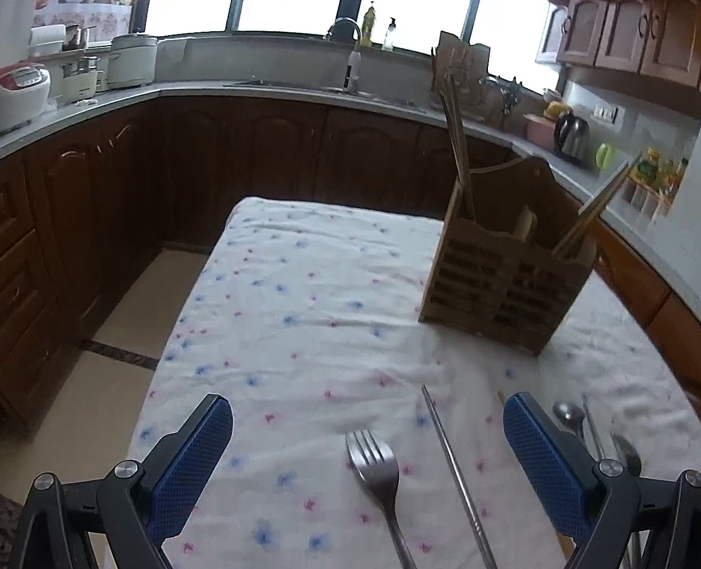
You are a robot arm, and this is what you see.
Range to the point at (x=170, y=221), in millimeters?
1515 mm
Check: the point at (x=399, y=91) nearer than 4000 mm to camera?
Yes
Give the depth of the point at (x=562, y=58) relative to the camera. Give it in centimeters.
124.7 cm
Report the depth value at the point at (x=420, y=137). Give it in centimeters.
123.2 cm
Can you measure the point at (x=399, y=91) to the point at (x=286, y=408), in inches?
69.5 in
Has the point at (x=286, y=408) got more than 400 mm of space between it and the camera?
No
